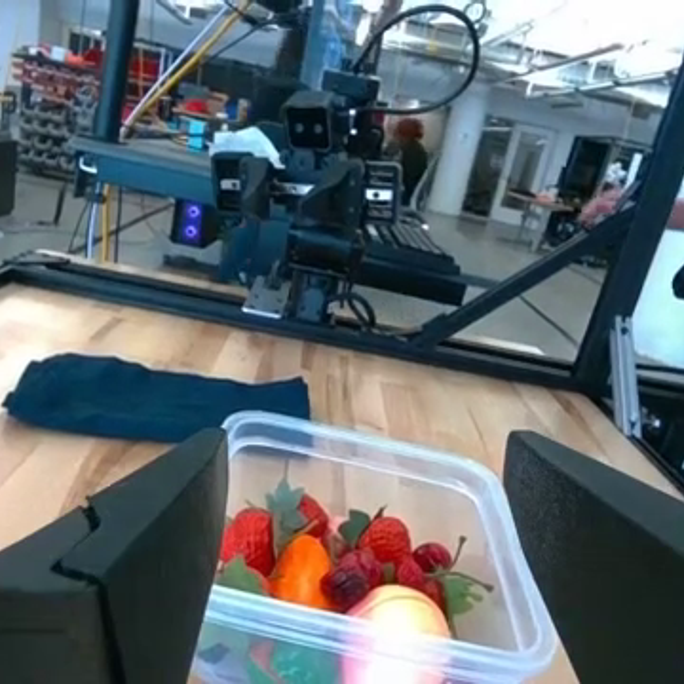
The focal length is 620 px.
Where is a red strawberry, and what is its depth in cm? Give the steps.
Position in the image: (386, 534)
Edges: (368, 527), (409, 554)
Apparent span = √((409 - 368)² + (554 - 527)²) = 49 px
Real span ≈ 2.6 cm
Distance = focal length × real span / apparent span = 620 × 2.6 / 49 = 32.9 cm
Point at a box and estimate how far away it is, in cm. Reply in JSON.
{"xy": [360, 472], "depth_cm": 39.6}
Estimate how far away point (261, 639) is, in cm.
25.1
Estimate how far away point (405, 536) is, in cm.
33.9
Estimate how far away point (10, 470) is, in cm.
38.8
